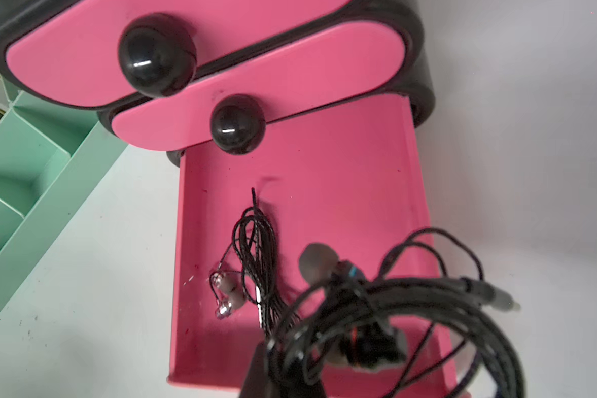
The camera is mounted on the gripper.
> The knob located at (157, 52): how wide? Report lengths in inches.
1.2
